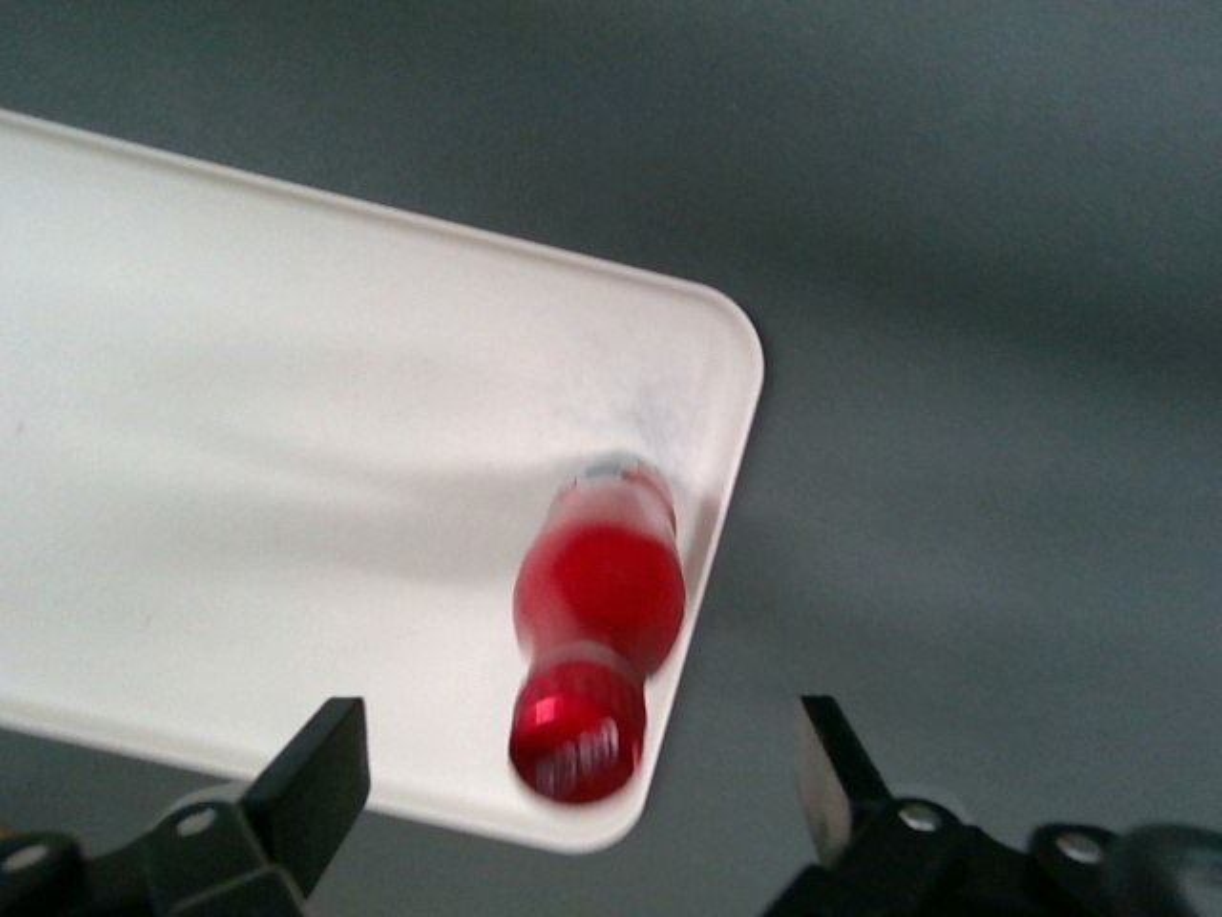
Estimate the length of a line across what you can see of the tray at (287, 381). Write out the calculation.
Real span ≈ 27.1 cm
Edge pixels: (249, 776), (391, 211)
Span in the image = sqrt((391 - 249)^2 + (776 - 211)^2) = 583 px
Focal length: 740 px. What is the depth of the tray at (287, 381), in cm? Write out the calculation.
Distance from the camera = focal length * real span / span in the image = 740 * 27.1 / 583 = 34.4 cm
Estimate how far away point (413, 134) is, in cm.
29.5
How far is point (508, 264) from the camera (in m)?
0.304
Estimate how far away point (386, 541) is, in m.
0.327
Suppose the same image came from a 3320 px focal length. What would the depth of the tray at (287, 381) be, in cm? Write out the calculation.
Distance from the camera = focal length * real span / span in the image = 3320 * 27.1 / 583 = 154.3 cm
